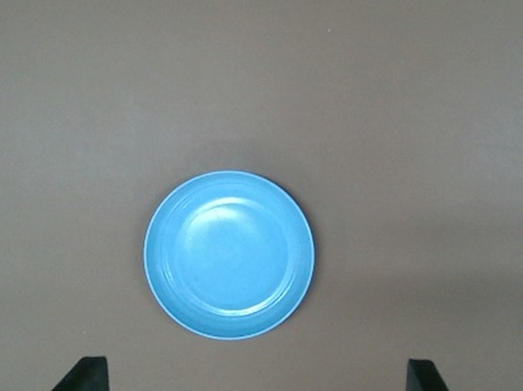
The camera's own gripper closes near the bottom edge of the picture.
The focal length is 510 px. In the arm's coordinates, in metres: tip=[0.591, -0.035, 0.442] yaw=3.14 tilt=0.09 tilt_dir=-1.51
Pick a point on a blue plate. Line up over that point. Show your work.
Blue plate: at (228, 250)
Where the gripper would land: (284, 249)
Offset right in the picture ~ -0.067 m
Offset up in the picture ~ 0.001 m
Picture right, in the arm's axes = (cos(yaw), sin(yaw)) = (cos(3.14), sin(3.14)) = (-1.000, 0.002)
Picture up, in the arm's axes = (-sin(yaw), cos(yaw)) = (-0.002, -1.000)
Move = offset right * picture right + offset up * picture up = -0.067 * (-1.000, 0.002) + 0.001 * (-0.002, -1.000) = (0.067, -0.001) m
Target = tip + move = (0.591, -0.035) + (0.067, -0.001) = (0.658, -0.036) m
Distance to move = sqrt(0.067**2 + (-0.001)**2) = 0.067 m
Lined up before the move (within 0.02 m)? 0.067 >= 0.02, so no
